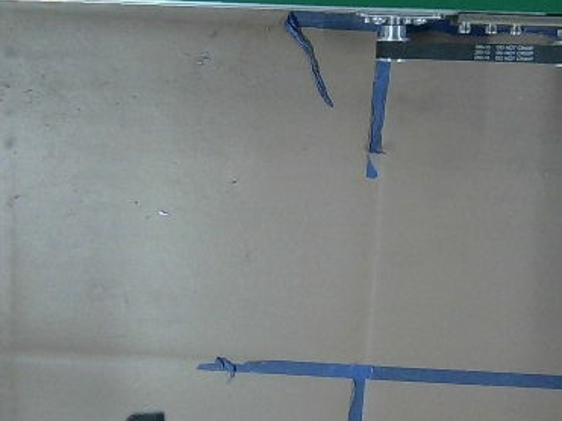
In camera coordinates, the surface at column 256, row 237 has a depth of 48.3 centimetres.
The photo places the surface at column 496, row 344 at a depth of 48.7 centimetres.
The camera is separated from the surface at column 543, row 320 by 48.1 centimetres.
The distance between the lens and the surface at column 318, row 374 is 49.9 centimetres.
Measured from the camera, the surface at column 376, row 352 is 49.4 centimetres away.
Comparing the surface at column 429, row 53 and the surface at column 111, row 129, the smaller distance from the camera belongs to the surface at column 429, row 53.
